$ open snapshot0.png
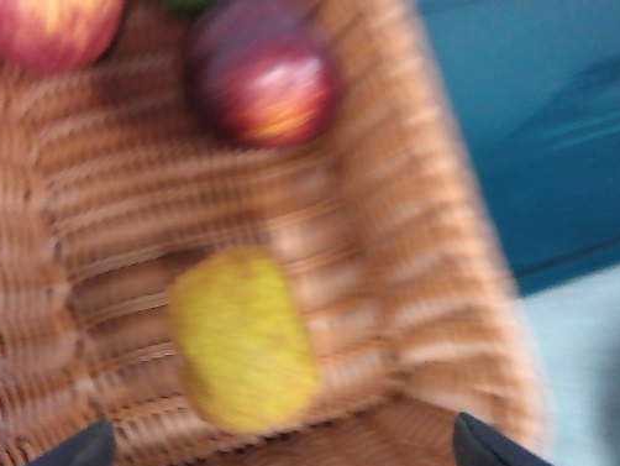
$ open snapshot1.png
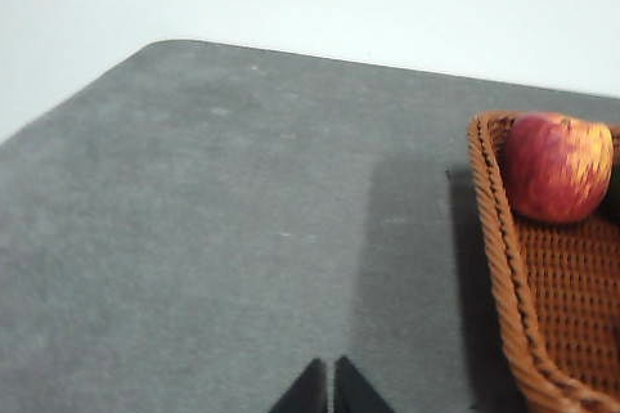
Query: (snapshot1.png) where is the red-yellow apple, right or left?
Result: right
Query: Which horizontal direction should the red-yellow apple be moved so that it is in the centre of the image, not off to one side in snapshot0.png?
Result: right
